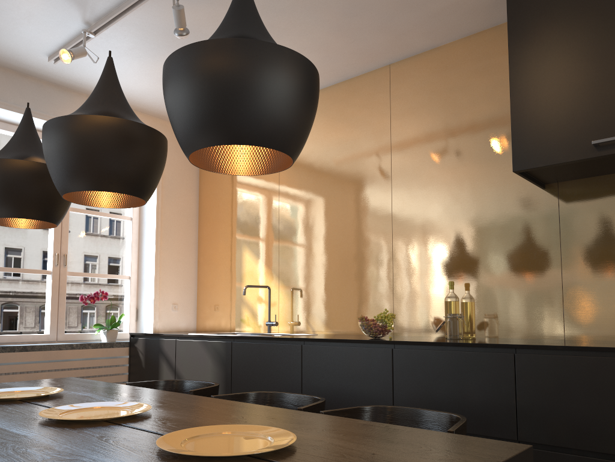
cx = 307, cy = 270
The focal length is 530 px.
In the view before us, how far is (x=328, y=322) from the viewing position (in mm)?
3947

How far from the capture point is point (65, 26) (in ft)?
10.7

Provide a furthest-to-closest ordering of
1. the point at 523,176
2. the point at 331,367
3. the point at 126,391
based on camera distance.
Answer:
1. the point at 331,367
2. the point at 523,176
3. the point at 126,391

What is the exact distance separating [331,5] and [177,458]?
2703 mm

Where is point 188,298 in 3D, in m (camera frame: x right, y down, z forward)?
(-1.10, 0.26, 4.91)

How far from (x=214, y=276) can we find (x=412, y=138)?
7.28ft

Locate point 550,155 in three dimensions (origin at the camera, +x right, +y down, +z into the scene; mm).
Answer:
(1162, -552, 2541)

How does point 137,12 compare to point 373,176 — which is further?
point 373,176

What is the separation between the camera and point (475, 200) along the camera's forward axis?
3265 millimetres

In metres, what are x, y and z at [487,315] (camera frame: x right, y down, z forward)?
(1.08, 0.27, 3.17)

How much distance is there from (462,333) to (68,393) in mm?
2042

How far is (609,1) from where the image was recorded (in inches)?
95.2

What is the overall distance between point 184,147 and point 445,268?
2.37 m

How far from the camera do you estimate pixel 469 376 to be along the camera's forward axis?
2491mm

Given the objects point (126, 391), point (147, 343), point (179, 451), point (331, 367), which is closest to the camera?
point (179, 451)

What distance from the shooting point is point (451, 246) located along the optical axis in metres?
3.35

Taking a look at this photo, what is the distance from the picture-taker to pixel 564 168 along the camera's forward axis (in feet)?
8.79

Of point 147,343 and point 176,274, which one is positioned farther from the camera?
point 176,274

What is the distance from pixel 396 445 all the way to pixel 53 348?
3349mm

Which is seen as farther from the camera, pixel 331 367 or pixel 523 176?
pixel 331 367

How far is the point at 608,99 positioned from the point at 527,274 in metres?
1.02

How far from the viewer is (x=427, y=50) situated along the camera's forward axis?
11.7 feet

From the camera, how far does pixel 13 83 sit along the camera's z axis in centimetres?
385
